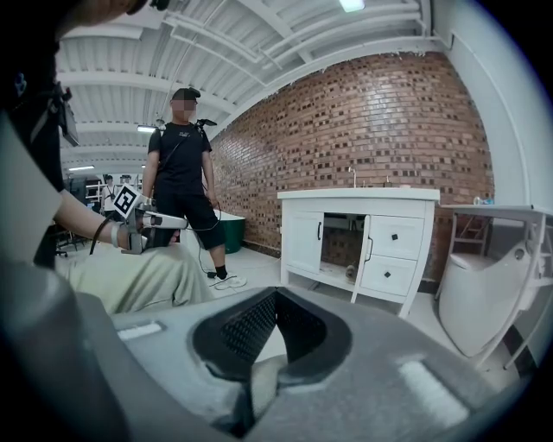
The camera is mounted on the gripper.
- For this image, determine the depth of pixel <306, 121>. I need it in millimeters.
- Depth: 1282 millimeters.
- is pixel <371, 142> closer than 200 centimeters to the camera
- yes
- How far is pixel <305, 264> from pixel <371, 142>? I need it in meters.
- ~1.21 meters
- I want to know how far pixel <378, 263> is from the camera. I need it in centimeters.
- 61 centimeters or so.
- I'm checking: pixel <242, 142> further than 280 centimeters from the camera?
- no
